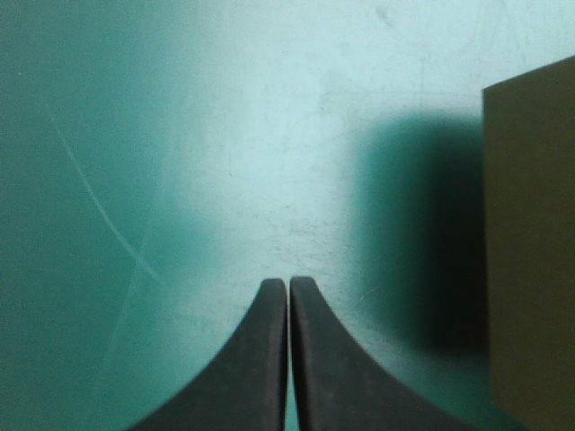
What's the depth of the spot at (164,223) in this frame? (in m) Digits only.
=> 0.249
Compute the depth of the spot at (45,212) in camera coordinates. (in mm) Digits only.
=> 233
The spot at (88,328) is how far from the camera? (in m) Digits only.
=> 0.238
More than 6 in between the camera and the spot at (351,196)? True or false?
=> true
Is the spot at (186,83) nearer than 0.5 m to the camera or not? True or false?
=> true
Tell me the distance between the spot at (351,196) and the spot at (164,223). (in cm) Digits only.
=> 11.5
